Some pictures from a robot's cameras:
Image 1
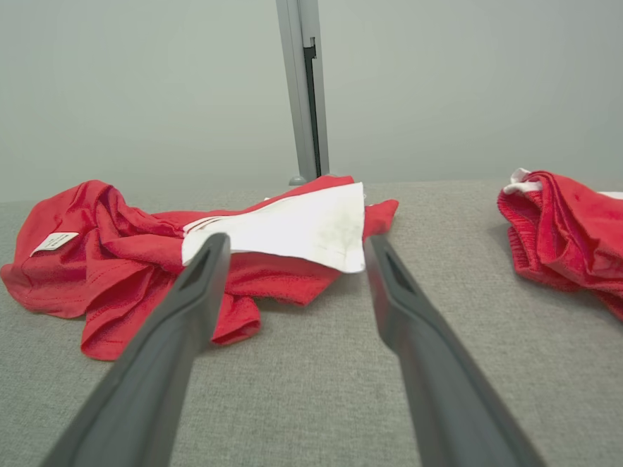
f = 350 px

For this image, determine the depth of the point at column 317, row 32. 574 millimeters.
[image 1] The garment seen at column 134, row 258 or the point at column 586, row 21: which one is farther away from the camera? The point at column 586, row 21.
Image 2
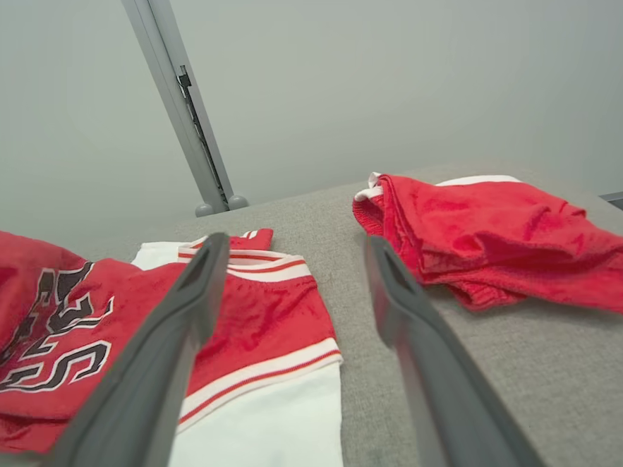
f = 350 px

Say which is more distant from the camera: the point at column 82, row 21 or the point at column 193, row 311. The point at column 82, row 21.
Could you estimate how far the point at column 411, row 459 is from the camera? 161 millimeters.
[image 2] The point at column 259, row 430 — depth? 178 millimeters.
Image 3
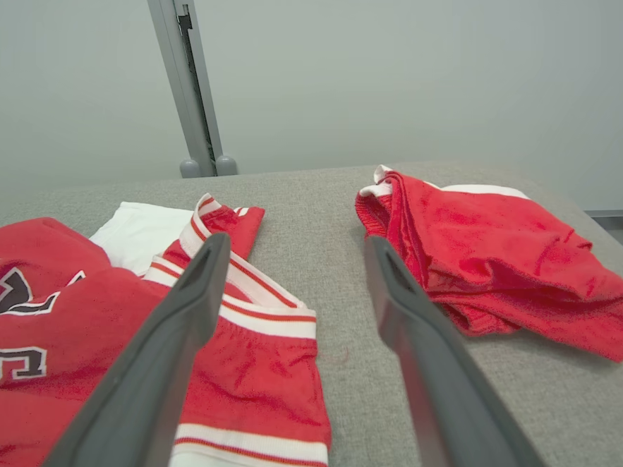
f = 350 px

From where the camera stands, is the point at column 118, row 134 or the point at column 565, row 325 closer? The point at column 565, row 325.
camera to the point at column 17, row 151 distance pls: 613 millimeters.
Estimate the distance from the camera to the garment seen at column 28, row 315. 172 millimeters.
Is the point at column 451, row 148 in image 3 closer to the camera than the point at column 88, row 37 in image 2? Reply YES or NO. NO.
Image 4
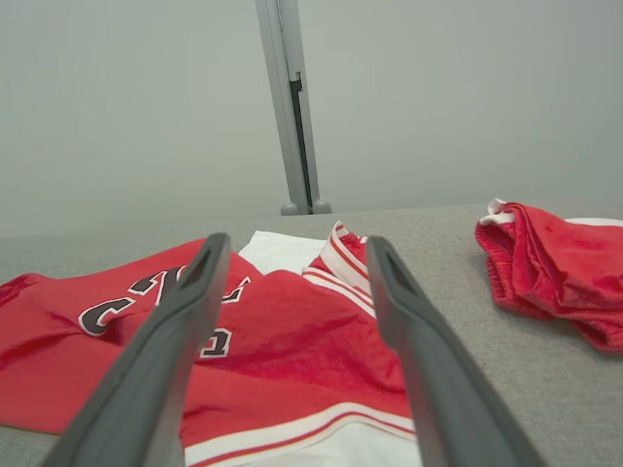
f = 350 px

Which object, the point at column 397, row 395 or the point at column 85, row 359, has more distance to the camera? The point at column 85, row 359.
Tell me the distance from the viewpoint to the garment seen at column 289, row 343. 220 millimeters.
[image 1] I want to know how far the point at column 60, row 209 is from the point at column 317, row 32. 487 millimeters.
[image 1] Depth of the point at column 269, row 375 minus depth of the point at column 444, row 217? -127 millimeters.
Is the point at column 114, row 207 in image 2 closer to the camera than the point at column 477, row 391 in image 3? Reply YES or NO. NO.
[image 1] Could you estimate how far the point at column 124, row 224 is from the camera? 296 millimeters.
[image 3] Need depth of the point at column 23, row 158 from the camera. 622 millimeters.
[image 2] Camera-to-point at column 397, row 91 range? 617 millimeters.
